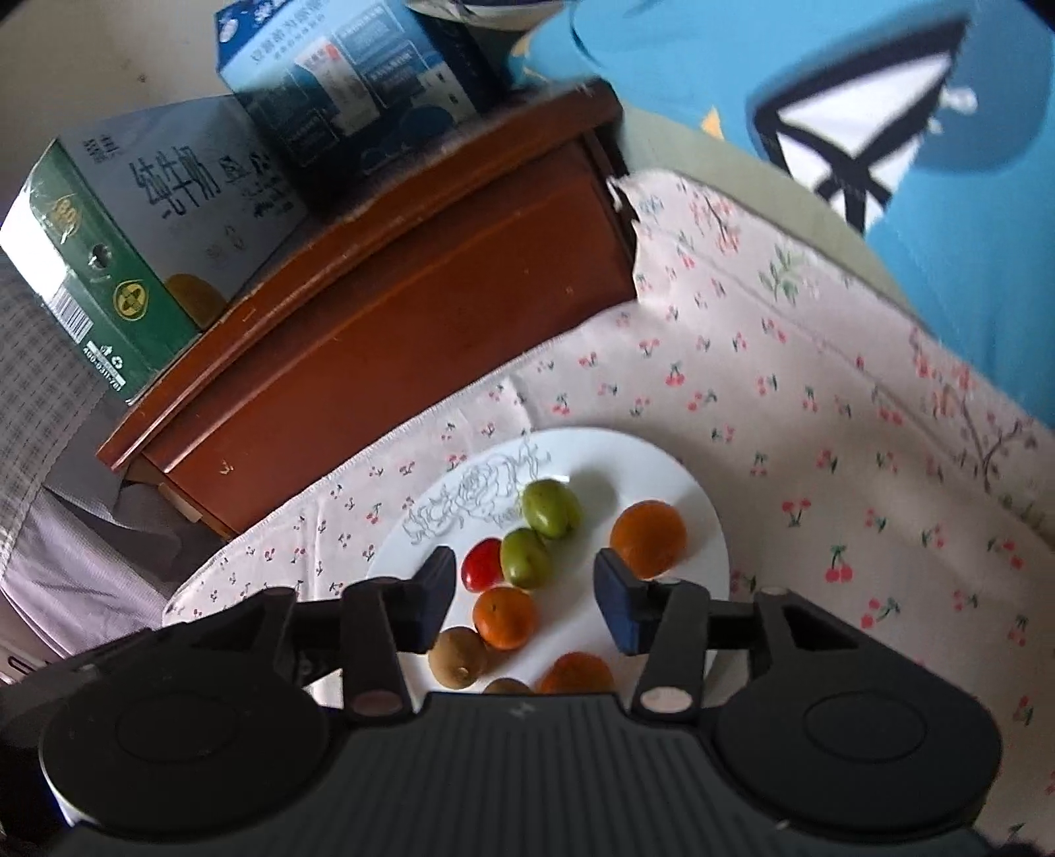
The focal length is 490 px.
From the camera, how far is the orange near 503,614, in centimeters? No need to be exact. 21cm.
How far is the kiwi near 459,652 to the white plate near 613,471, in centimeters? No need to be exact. 12cm.
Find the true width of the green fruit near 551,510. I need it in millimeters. 28mm.
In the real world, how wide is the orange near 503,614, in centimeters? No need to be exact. 3cm.
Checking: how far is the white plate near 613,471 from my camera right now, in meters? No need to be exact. 0.26m.
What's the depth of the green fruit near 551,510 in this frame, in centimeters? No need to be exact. 24cm.
